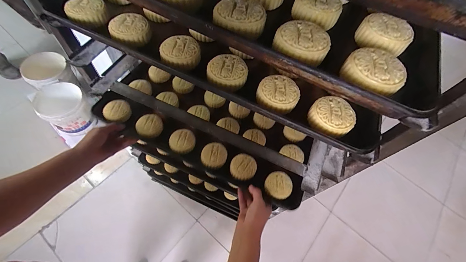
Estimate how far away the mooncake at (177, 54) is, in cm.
37.3
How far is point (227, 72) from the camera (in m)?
0.355
